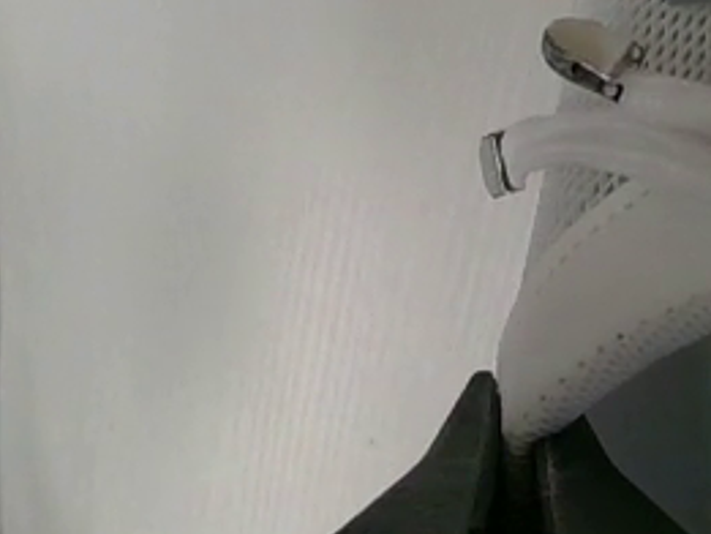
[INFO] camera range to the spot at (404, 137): 25 cm.
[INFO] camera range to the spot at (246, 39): 27 cm.
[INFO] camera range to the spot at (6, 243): 30 cm.
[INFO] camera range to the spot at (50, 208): 29 cm.
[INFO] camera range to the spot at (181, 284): 28 cm.
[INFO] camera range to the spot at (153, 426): 29 cm.
